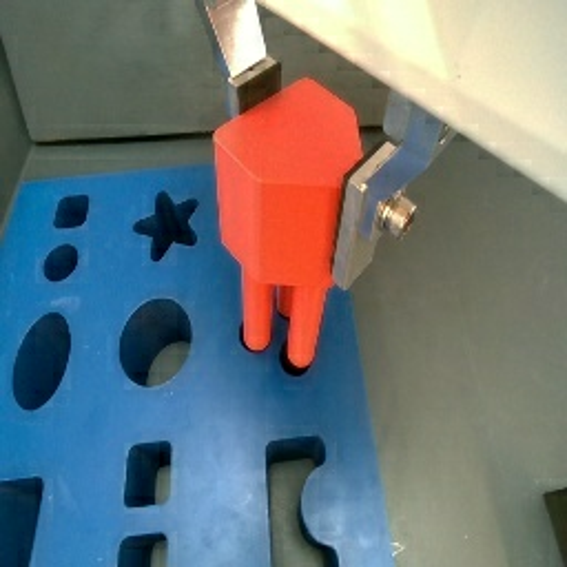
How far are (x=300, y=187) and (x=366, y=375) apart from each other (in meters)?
0.158

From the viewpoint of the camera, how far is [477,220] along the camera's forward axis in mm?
301

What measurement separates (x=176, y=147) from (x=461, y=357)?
0.946ft

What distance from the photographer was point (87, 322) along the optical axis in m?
0.210

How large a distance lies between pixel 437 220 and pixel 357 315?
0.105 m

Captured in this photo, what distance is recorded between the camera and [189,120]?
340mm

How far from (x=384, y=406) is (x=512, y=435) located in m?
0.085

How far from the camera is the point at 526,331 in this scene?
0.847ft

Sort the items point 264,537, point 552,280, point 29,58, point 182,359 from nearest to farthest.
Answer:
point 264,537
point 182,359
point 552,280
point 29,58

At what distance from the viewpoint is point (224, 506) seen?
169 millimetres

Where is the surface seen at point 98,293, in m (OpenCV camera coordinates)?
(-0.113, 0.004, 0.218)

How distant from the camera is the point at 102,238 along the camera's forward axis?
9.29 inches

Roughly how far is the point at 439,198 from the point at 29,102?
0.392 meters

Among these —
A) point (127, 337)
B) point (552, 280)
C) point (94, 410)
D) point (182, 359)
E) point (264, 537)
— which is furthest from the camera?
point (552, 280)

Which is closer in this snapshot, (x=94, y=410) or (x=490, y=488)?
(x=94, y=410)

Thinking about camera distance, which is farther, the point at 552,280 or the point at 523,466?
the point at 552,280

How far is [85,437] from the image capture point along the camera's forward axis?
0.183 metres

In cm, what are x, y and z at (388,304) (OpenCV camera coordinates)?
(8.7, 1.1, 26.8)

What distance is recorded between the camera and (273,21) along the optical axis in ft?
1.040

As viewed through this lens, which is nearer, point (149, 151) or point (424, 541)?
point (424, 541)

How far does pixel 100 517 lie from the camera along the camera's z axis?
16.8 cm

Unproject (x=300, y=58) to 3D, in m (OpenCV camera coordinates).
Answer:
(0.022, -0.161, 0.326)

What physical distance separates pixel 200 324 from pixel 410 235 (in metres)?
0.188
